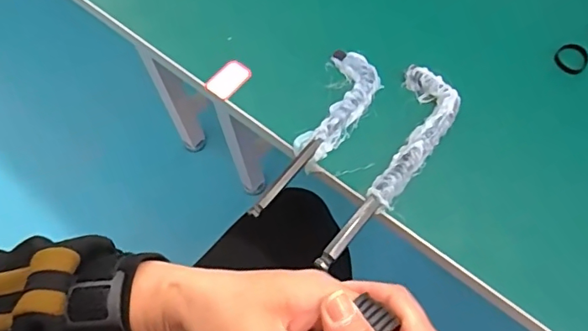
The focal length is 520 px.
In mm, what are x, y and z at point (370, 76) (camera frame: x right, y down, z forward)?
(61, -71, 412)

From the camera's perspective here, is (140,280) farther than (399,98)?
No

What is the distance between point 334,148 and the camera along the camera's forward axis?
395 millimetres

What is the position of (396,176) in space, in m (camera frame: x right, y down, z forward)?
(0.074, 0.008, 0.371)

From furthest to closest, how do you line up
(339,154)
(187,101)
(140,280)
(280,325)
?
1. (187,101)
2. (339,154)
3. (140,280)
4. (280,325)

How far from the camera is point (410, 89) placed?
1.357ft

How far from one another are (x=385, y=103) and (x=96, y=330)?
0.26m

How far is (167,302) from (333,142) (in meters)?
0.17

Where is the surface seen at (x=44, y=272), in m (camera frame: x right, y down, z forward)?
(-0.135, 0.058, 0.280)

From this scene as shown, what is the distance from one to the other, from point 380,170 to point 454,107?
0.07 m

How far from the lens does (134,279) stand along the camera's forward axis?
29.3 centimetres

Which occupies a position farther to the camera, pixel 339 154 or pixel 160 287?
pixel 339 154

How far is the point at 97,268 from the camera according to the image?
0.30m

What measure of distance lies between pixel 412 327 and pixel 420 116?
0.602ft

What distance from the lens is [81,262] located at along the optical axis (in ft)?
0.98

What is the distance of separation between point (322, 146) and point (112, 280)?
0.585 ft

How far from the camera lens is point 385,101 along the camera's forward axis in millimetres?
413

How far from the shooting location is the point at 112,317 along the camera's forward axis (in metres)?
0.28

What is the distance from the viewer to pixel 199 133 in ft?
3.99

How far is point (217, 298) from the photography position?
0.27 m

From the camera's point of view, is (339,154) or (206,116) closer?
(339,154)

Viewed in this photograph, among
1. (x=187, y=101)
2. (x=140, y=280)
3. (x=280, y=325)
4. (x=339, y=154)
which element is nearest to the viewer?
(x=280, y=325)
